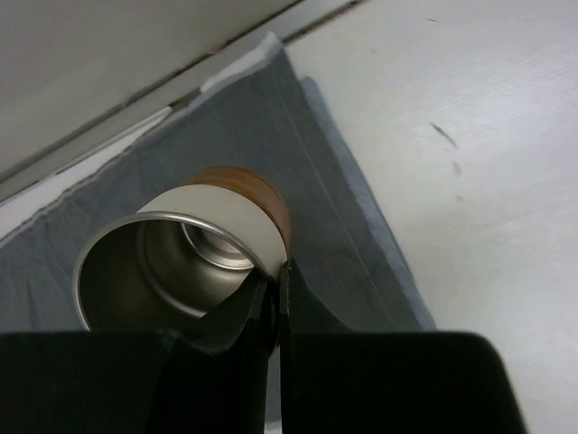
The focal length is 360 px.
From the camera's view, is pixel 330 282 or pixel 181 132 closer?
pixel 330 282

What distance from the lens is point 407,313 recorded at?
28.6 cm

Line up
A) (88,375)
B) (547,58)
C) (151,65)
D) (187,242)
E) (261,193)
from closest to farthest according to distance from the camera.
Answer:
(88,375)
(261,193)
(187,242)
(547,58)
(151,65)

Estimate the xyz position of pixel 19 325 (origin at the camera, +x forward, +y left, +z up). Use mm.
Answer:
(457, 352, -136)

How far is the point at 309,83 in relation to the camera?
302 millimetres

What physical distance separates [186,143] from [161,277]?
0.207 m

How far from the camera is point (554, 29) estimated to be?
0.242 m

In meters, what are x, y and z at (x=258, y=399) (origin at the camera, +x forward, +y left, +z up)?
(0.079, 0.007, -0.040)

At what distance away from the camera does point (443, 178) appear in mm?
274

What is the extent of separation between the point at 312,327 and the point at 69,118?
406mm

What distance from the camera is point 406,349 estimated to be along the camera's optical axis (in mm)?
32

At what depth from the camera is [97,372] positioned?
3.1 centimetres

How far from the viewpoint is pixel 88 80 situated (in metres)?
0.323

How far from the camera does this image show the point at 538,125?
0.249 meters

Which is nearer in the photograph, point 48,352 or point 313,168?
point 48,352

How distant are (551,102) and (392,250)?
0.152 m

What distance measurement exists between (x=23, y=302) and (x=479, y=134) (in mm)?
542

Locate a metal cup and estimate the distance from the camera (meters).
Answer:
(194, 258), 0.177 meters
